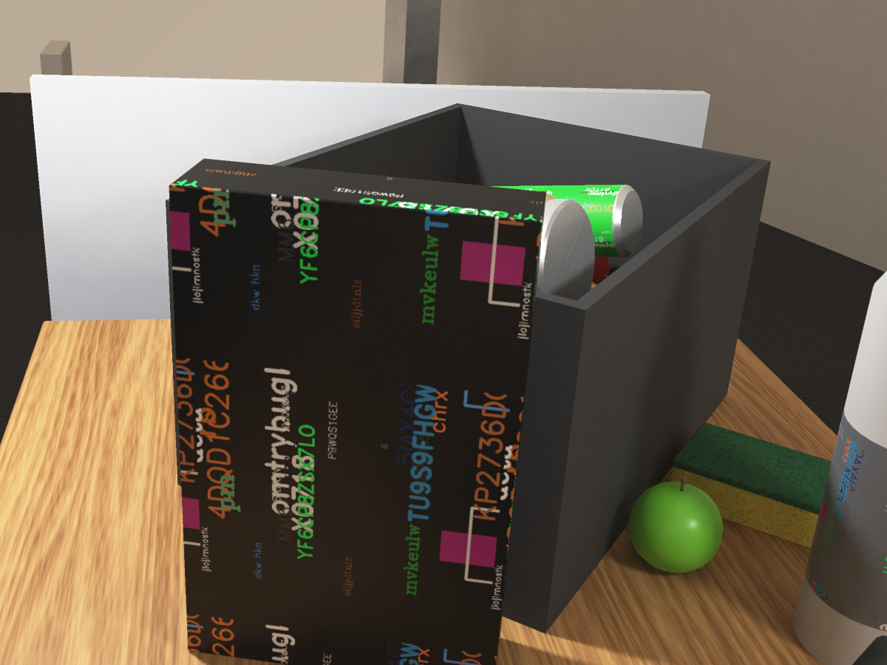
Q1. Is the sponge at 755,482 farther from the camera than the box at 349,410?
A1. yes

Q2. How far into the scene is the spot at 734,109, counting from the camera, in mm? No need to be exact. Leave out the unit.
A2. 3828

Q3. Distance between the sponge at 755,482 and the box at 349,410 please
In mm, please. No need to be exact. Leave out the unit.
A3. 365

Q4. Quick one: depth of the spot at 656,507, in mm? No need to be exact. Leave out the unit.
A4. 733

